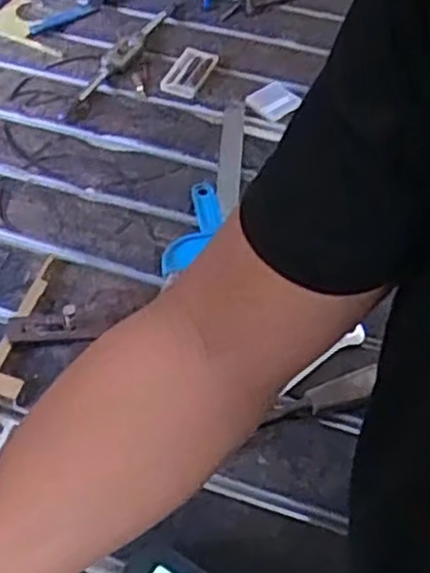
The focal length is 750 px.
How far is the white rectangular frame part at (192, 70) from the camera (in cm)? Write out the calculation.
Opposite edges: (204, 51), (172, 95)
Actual span ~ 7.4 cm
Span in the image = sqrt((204 - 172)**2 + (95 - 51)**2) = 54 px
Distance = focal length * actual span / span in the image = 750 * 7.4 / 54 = 102.8 cm
